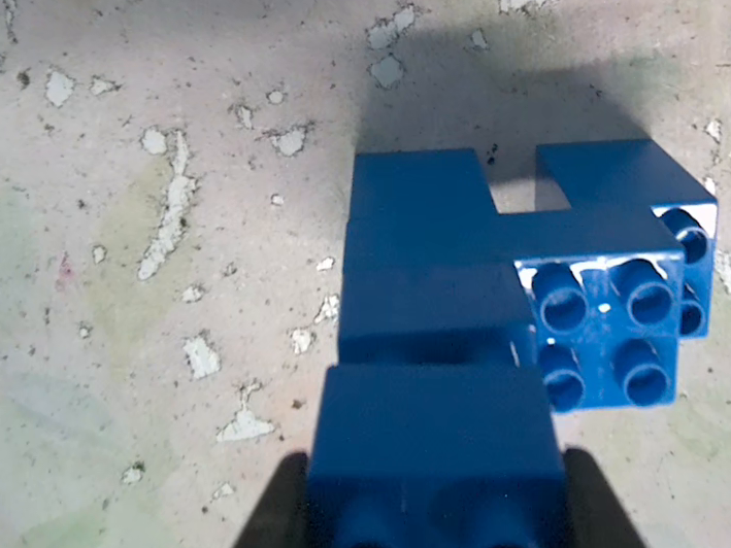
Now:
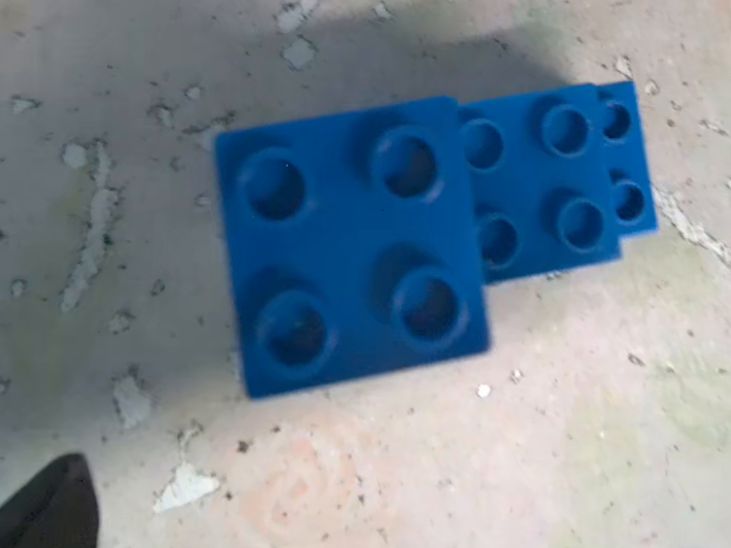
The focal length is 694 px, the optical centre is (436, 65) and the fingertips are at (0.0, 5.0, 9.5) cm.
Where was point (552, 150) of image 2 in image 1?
[634, 318]
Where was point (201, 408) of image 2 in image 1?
[262, 370]
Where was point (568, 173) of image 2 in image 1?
[652, 329]
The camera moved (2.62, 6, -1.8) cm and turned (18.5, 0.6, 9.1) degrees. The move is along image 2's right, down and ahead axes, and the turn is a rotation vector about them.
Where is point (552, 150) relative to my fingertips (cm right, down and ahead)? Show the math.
In image 1: (634, 318)
Lens distortion: small
Corrected for the turn = (634, 318) rotated by (-18.5, -0.6, -9.1) degrees = (727, 570)
Shift in y = 570 - 150 = 420 px
Pixels from centre = 570 - 65 = 505 px
Depth = (focal length × move down - pixels from centre × move ahead) / shift = (694 × 6 - 505 × (-1.8)) / 420 = (4164 - (-909)) / 420 = 5073 / 420 = 12.1 cm
Right of the camera = (x - centre x) × depth / focal length = (552 - 436) × 12.1 / 694 = 2.0 cm
Down from the camera = (y - centre y) × depth / focal length = (150 - 65) × 12.1 / 694 = 1.5 cm
From the fingertips = (right, down, depth) - fingertips = (2.0, 1.5, 12.1) - (0.0, 5.0, 9.5) = (2.0, -3.5, 2.6) cm
Between the fingers? no
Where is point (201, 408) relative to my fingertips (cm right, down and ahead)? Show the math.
In image 1: (262, 370)
Lens distortion: small
Corrected for the turn = (262, 370) rotated by (-18.5, -0.6, -9.1) degrees = (294, 729)
Shift in y = 729 - 408 = 321 px
Pixels from centre = 729 - 65 = 664 px
Depth = (focal length × move down - pixels from centre × move ahead) / shift = (694 × 6 - 664 × (-1.8)) / 321 = (4164 - (-1195.2)) / 321 = 5359.2 / 321 = 16.7 cm
Right of the camera ≈ -5.6 cm
Down from the camera ≈ 7.7 cm
From the fingertips = (right, down, depth) - fingertips = (-5.6, 7.7, 16.7) - (0.0, 5.0, 9.5) = (-5.6, 2.7, 7.2) cm
Between the fingers? no
